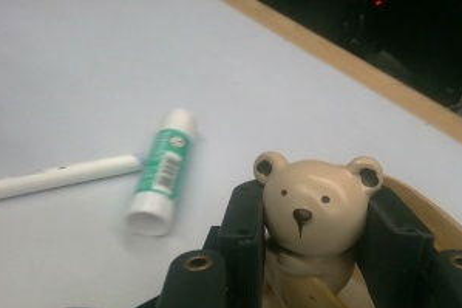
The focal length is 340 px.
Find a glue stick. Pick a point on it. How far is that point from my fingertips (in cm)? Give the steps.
Where the fingertips would meet: at (301, 205), depth ≈ 11.2 cm
Glue stick: at (152, 212), depth ≈ 18.5 cm
Ahead = object depth - fingertip depth = 18.5 - 11.2 = 7.3 cm
Right of the fingertips ≈ -7.6 cm
Down from the fingertips ≈ 0.8 cm
Distance = √(ahead² + right² + down²) = √(7.3² + (-7.6)² + 0.8²) = 10.6 cm
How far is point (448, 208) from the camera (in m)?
0.272
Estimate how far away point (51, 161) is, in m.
0.221
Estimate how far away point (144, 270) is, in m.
0.186
